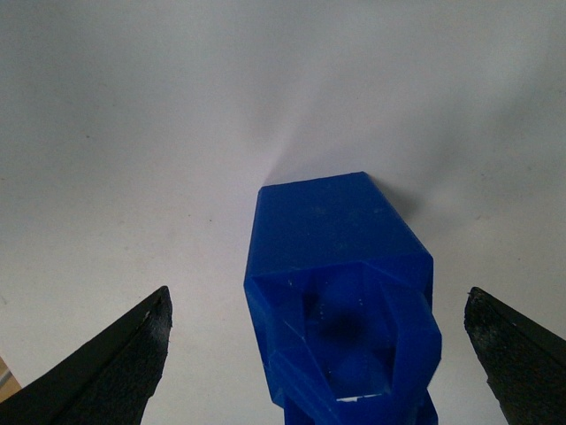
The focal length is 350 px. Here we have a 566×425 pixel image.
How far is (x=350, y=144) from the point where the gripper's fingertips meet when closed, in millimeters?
69

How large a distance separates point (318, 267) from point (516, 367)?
5.1cm

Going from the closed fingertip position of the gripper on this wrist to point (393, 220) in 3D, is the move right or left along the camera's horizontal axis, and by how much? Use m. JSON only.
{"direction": "right", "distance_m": 0.023}

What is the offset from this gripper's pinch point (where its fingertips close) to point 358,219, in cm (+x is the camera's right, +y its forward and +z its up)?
(1.4, 0.4, 2.2)

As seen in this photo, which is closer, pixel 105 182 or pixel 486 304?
pixel 486 304

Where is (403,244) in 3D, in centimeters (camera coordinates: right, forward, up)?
(3.0, 8.7, -0.7)

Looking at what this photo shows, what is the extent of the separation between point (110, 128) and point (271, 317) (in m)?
0.10

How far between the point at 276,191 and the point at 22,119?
0.10 m

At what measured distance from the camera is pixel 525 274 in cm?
17.2

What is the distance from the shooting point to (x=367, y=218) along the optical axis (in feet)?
0.34

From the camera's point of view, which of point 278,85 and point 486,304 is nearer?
point 486,304

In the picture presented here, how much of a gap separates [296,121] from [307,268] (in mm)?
73

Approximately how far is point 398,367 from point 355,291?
0.064 ft

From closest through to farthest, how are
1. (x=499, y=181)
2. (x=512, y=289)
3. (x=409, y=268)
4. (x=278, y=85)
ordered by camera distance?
(x=409, y=268), (x=278, y=85), (x=499, y=181), (x=512, y=289)

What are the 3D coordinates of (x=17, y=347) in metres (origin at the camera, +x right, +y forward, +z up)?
(-0.130, 0.170, -0.064)

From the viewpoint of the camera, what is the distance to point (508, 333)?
8.2cm

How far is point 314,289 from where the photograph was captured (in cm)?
8.4

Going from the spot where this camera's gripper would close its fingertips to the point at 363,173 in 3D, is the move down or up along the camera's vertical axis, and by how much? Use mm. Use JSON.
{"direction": "up", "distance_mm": 40}

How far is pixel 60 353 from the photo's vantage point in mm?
173

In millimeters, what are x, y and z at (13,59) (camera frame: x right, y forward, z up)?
(-95, 123, 55)

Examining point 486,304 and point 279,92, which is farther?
point 279,92

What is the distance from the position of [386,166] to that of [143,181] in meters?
0.10

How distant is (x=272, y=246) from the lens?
0.10 m

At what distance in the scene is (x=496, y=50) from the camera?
132 mm

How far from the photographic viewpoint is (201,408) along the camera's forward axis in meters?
0.19

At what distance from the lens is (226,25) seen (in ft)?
0.41

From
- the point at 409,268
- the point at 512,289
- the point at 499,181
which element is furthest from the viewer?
the point at 512,289
